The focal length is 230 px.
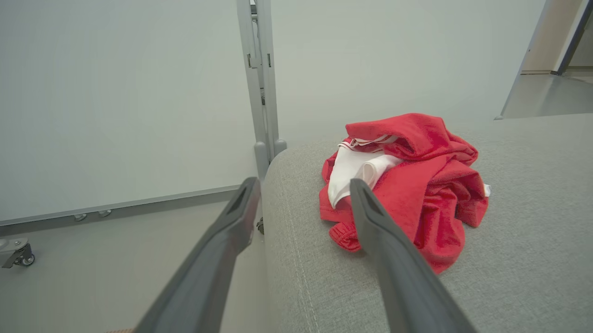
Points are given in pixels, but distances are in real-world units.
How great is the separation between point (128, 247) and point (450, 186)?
854 millimetres

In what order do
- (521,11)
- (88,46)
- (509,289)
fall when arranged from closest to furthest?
(509,289)
(88,46)
(521,11)

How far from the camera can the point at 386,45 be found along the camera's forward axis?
2.236ft

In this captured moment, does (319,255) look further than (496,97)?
No

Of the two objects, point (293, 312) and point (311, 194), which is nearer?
point (293, 312)

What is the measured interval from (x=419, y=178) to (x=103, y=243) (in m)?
0.910

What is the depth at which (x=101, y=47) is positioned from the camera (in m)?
0.534

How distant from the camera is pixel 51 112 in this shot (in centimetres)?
57.5

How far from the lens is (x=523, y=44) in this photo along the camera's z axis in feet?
2.559

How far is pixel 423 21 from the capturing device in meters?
0.669

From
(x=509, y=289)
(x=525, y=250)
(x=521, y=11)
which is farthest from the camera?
(x=521, y=11)

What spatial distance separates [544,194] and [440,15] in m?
0.634

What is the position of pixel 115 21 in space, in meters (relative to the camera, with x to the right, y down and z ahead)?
(-0.427, -0.342, 0.515)

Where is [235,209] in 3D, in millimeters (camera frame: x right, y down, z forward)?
(-24, 17, 89)

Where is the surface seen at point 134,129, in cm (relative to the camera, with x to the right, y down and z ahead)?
(-46.7, -10.3, 64.8)

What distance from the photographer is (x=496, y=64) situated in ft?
2.622

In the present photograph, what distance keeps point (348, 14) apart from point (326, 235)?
61.6 centimetres

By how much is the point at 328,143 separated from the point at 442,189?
10.56 inches

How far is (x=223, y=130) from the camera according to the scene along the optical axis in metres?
0.712

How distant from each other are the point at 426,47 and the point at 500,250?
0.702 metres

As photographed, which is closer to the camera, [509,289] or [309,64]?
[509,289]

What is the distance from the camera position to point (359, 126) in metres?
0.267

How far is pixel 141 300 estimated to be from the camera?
552 mm
